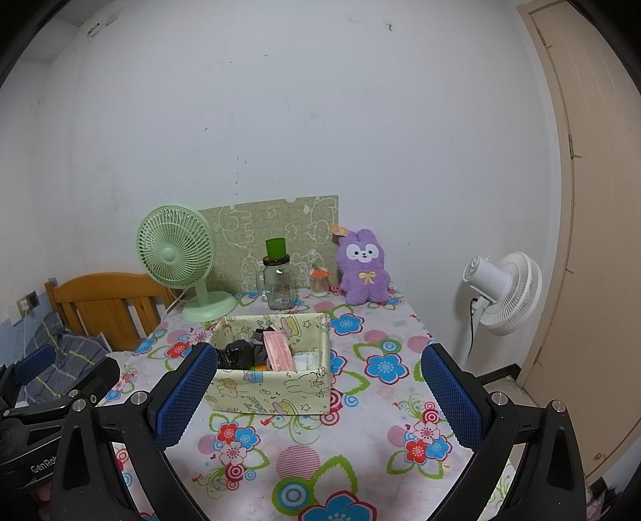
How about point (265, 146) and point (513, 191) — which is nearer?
point (265, 146)

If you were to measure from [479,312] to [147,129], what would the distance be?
1.26 meters

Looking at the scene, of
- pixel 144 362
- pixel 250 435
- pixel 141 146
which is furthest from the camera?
pixel 141 146

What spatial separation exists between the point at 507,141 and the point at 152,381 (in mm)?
1299

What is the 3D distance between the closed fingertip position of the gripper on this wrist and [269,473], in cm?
24.8

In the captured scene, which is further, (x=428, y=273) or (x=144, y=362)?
(x=428, y=273)

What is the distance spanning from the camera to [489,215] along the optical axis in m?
0.73

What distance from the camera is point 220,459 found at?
0.25 meters

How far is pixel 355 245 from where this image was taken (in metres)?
0.68

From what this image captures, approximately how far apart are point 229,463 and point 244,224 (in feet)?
2.07

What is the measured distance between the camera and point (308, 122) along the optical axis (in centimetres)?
61.5

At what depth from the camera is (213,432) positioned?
292 millimetres

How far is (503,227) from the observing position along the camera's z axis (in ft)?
2.46

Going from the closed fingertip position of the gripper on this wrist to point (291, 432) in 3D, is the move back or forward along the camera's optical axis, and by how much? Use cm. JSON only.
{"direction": "forward", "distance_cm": 16.9}

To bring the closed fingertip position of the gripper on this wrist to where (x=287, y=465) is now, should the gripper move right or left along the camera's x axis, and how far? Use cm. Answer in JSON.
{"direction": "left", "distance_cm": 4.1}

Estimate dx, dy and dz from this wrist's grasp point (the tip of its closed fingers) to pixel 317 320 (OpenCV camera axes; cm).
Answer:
(-0.4, 4.5, 30.0)

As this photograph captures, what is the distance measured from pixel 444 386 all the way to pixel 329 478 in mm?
252

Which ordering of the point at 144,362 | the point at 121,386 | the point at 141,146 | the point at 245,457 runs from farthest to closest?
1. the point at 141,146
2. the point at 144,362
3. the point at 121,386
4. the point at 245,457

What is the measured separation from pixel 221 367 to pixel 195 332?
0.987 ft

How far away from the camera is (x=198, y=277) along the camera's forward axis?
1.844 feet

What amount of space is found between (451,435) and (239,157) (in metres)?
0.81

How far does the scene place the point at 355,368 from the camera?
419 millimetres

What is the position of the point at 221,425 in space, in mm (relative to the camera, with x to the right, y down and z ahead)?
(-149, 231, 306)

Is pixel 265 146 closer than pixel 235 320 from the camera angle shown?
No

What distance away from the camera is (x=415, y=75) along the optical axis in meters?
0.55

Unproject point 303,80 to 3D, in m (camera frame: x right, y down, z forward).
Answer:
(-0.045, -0.574, 0.563)

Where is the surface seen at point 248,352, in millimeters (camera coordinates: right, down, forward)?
(-107, 119, 353)
